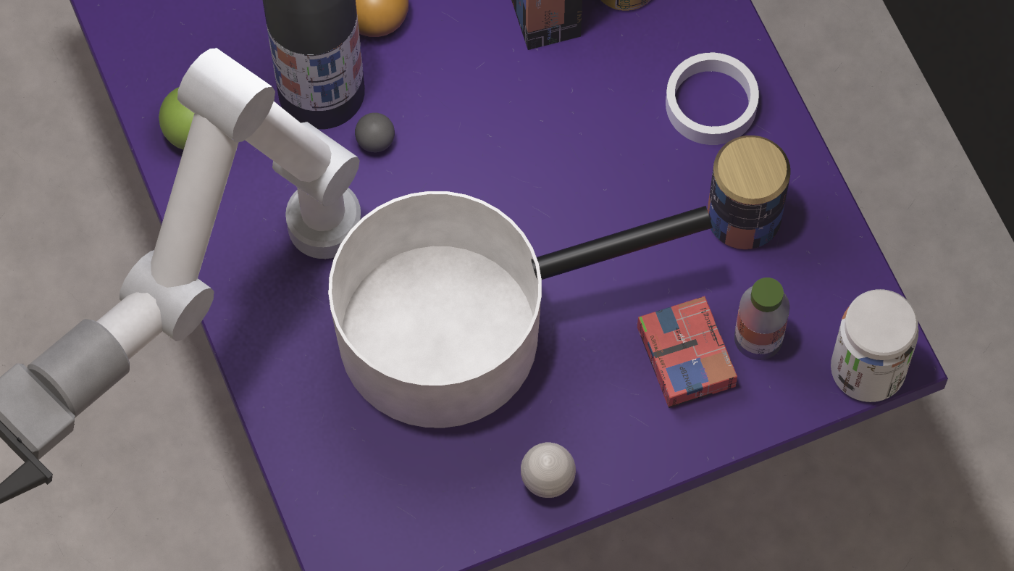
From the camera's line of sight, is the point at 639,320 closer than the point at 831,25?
Yes

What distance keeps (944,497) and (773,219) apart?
0.709m

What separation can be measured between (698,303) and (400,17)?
0.427 meters

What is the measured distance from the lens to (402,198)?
267.4 centimetres

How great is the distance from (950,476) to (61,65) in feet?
3.998

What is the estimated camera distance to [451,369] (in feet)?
8.930

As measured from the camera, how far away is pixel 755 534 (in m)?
3.293

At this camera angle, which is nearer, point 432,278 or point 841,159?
point 432,278

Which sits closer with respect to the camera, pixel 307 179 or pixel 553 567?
pixel 307 179

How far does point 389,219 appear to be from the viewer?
2698 mm

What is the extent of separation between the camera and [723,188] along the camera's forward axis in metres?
2.685

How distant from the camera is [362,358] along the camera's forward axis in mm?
2607

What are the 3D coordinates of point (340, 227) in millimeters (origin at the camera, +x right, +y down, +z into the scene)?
(-163, -57, 2751)

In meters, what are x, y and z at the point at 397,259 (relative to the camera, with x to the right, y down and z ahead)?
(-0.108, -0.025, 2.770)

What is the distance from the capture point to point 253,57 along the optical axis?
286.8 centimetres

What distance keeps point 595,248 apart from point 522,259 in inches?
3.48

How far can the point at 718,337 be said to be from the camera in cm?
271.0
